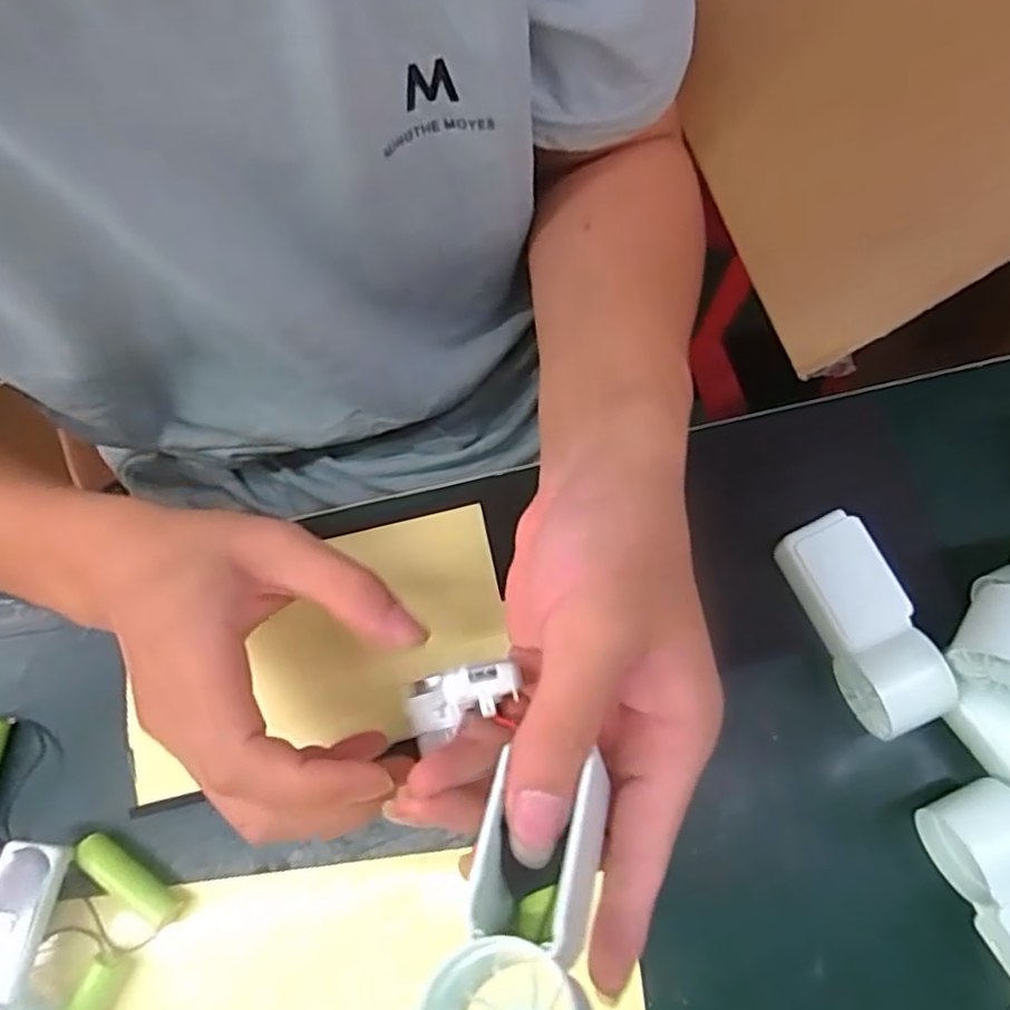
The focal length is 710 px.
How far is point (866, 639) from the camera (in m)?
0.29
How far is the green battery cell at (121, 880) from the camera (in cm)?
30.0
